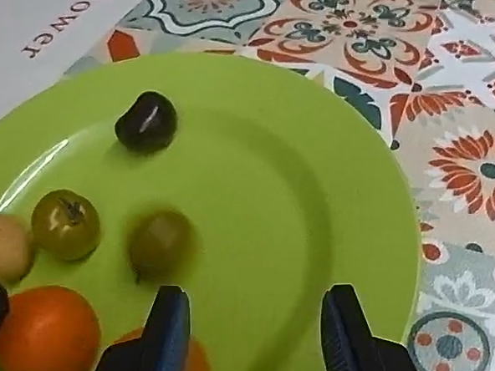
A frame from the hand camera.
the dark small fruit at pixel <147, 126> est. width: 29mm
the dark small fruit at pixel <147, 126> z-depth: 233mm
